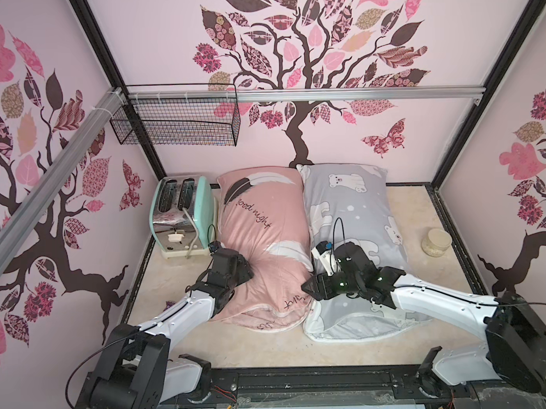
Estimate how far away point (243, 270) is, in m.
0.821
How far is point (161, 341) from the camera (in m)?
0.437
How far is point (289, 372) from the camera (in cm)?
78.5
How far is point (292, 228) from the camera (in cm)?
91.5
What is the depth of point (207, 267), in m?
0.716
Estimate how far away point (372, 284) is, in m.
0.638
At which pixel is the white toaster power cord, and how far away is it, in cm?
(194, 242), 94.0 cm
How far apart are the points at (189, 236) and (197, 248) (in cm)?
6.5
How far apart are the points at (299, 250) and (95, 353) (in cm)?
55.6
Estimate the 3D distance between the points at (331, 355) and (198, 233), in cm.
54.7
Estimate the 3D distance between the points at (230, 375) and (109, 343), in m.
0.420
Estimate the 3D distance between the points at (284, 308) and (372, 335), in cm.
27.7
